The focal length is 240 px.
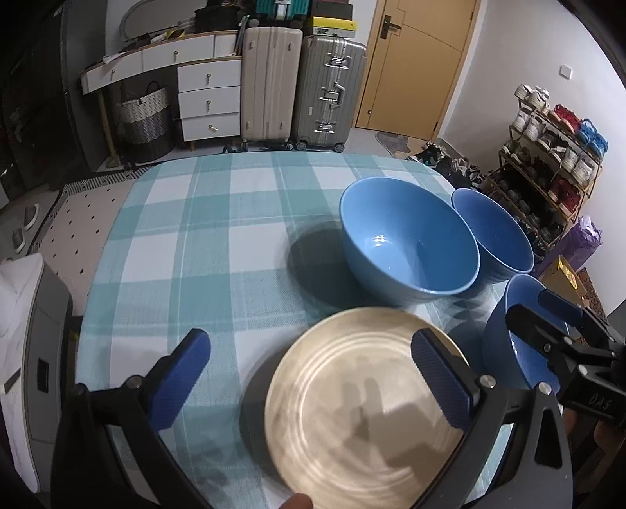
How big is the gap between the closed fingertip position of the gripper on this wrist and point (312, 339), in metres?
0.082

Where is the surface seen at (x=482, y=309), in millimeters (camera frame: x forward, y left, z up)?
(282, -255, -73)

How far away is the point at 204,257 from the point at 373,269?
0.201 metres

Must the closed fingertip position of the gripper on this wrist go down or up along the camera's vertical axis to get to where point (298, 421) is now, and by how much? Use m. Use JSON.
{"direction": "down", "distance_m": 0.106}

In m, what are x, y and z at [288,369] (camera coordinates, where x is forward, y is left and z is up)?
(0.187, 0.019, -0.092)

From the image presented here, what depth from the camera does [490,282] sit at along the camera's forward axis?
264 millimetres

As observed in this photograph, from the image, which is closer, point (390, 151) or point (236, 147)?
point (236, 147)

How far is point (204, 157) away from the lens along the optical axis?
0.417 m

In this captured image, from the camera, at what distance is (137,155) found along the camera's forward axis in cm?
110.5

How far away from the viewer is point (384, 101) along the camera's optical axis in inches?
63.32

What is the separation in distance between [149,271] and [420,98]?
2271mm

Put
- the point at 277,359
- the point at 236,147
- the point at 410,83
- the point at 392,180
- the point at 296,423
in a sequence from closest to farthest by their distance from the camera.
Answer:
the point at 296,423 → the point at 277,359 → the point at 392,180 → the point at 236,147 → the point at 410,83

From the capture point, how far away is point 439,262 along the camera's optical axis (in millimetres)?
276

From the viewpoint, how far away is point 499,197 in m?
1.284

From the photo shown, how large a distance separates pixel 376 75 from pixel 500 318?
1.950 meters

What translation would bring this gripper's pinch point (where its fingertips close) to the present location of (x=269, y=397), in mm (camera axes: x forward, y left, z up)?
(34, 32, -73)

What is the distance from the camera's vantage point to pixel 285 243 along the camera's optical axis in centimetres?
30.5

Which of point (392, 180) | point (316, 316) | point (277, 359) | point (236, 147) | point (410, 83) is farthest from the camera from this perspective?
point (410, 83)

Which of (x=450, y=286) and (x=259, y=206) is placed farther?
(x=259, y=206)

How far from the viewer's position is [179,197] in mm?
336

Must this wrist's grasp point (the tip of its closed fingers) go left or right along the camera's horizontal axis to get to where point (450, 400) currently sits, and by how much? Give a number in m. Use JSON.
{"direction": "right", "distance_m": 0.051}

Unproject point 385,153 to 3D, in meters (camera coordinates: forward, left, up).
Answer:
(1.552, -0.545, 0.766)

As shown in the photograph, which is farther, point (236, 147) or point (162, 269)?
point (236, 147)

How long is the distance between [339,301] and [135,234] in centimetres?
29.9

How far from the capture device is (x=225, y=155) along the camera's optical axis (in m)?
0.427

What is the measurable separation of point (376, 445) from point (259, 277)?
0.217 metres

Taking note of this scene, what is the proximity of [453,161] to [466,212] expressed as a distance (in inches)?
62.29
